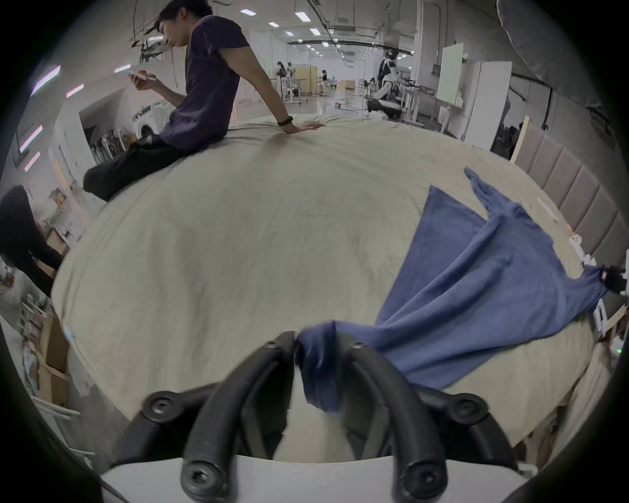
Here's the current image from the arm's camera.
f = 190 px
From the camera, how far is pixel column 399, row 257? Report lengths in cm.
20.5
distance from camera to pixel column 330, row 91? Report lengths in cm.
456.9
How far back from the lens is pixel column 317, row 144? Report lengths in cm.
44.7
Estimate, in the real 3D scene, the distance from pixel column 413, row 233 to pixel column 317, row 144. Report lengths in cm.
36.4
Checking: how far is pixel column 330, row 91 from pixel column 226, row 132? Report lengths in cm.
631.2
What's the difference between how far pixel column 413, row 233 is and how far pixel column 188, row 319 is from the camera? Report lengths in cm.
7.2
